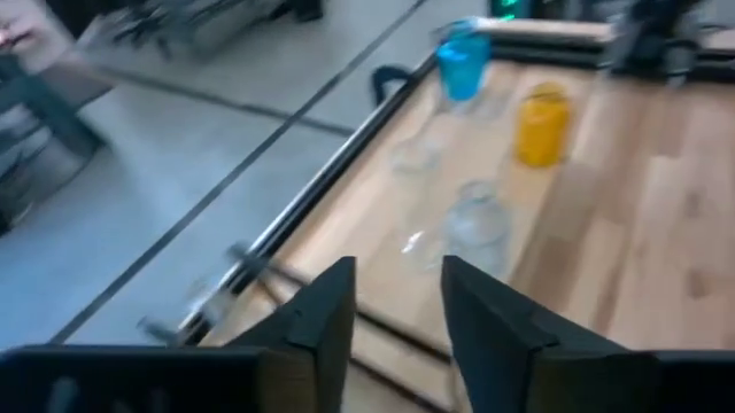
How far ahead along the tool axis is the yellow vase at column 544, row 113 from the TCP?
about 35.4 cm
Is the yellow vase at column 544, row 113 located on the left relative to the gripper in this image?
no
